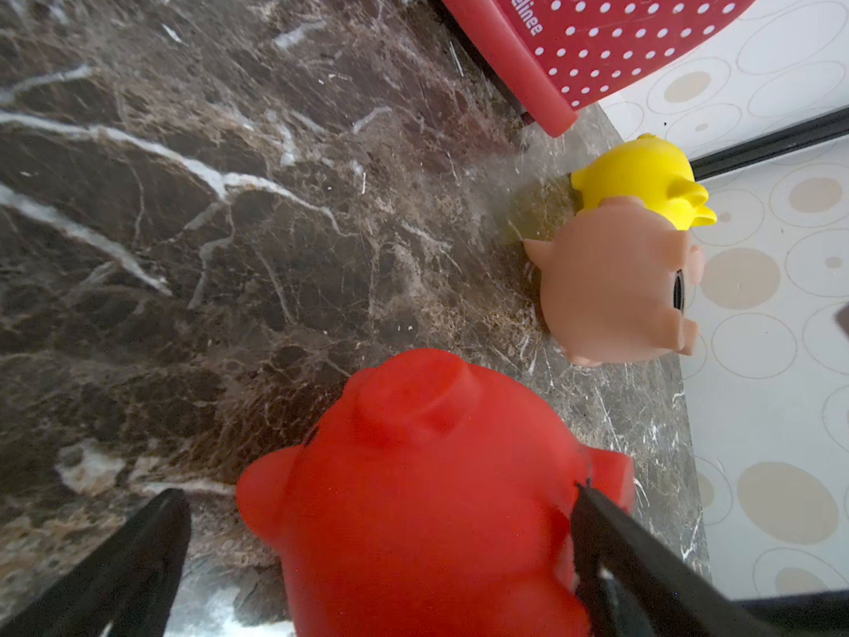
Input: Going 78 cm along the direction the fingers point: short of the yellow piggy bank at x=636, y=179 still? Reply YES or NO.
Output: NO
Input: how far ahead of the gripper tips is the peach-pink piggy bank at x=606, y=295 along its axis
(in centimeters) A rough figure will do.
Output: 18 cm
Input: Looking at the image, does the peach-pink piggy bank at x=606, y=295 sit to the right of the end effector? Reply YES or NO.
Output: YES
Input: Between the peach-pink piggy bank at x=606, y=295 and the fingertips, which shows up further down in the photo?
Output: The fingertips
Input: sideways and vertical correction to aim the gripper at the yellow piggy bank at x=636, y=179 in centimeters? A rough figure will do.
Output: Right by 26 cm, up by 1 cm
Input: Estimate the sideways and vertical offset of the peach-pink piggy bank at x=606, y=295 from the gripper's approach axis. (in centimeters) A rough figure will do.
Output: Right by 16 cm, down by 4 cm
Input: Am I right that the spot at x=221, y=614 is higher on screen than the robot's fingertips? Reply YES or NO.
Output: NO
